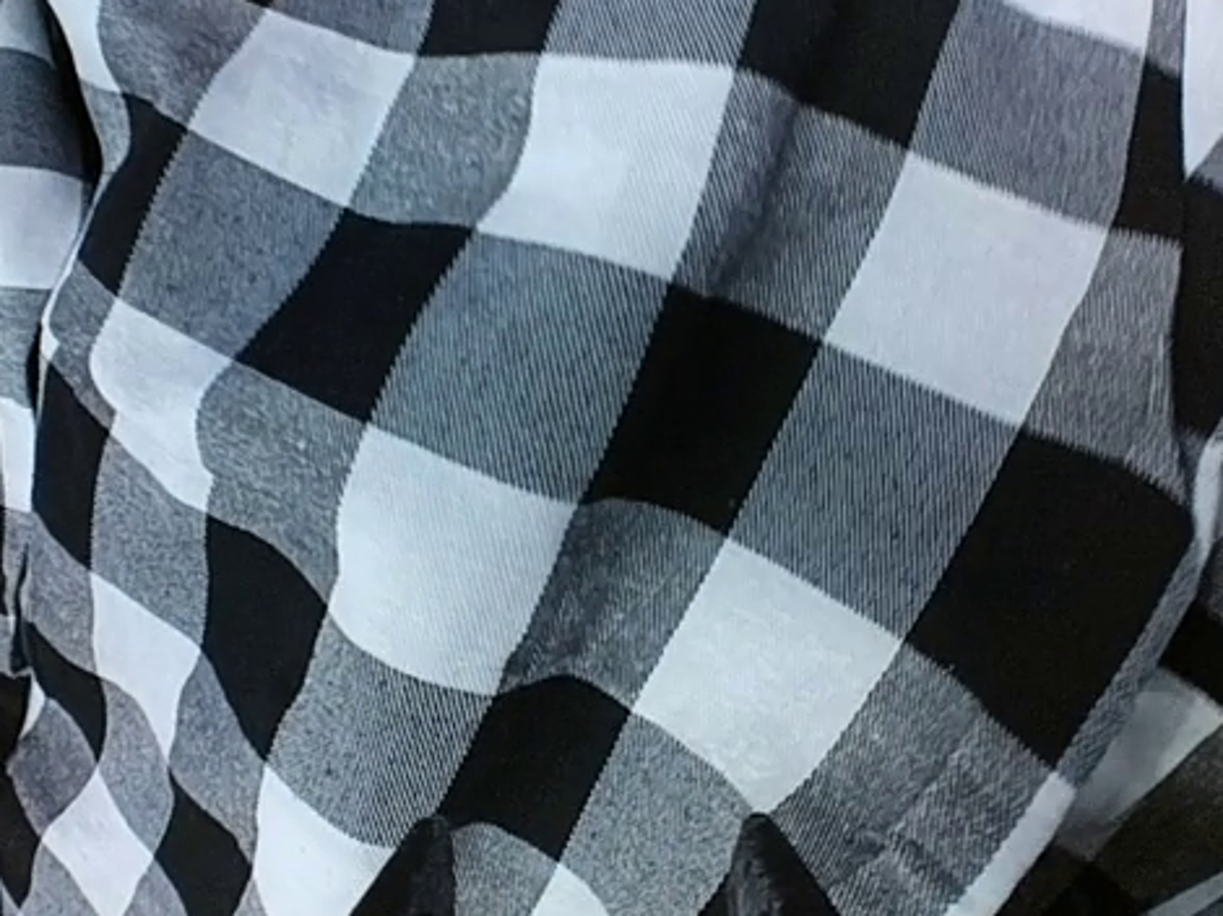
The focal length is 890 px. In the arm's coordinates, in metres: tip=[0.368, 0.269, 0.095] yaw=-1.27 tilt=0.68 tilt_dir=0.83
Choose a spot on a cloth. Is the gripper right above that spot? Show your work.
Cloth: pixel (594, 321)
Going straight down, the gripper lands at: (732, 727)
Error right in the picture ≈ -0.016 m
Error up in the picture ≈ 0.072 m
Picture right, in the arm's axes = (cos(yaw), sin(yaw)) = (cos(-1.27), sin(-1.27)) = (0.296, -0.955)
Picture up, in the arm's axes = (-sin(yaw), cos(yaw)) = (0.955, 0.296)
Move = error right · picture right + error up · picture up = -0.016 · (0.296, -0.955) + 0.072 · (0.955, 0.296) = (0.064, 0.037) m
New position = tip + move = (0.368, 0.269) + (0.064, 0.037) = (0.432, 0.306) m
Distance to move = √(0.064² + 0.037²) = 0.074 m
Lined up (within 0.02 m)? 0.074 ≥ 0.02, so no
